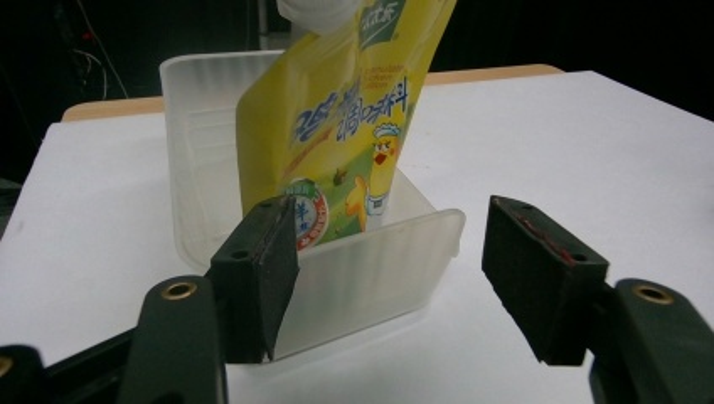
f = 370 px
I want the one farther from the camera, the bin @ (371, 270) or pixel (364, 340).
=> pixel (364, 340)
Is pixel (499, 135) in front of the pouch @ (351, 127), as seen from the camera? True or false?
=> false
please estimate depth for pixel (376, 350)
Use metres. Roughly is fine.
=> 0.21 metres
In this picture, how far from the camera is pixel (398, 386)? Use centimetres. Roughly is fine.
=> 19 centimetres
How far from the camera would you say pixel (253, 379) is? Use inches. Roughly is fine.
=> 8 inches
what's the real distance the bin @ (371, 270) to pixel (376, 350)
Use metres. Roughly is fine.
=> 0.07 metres
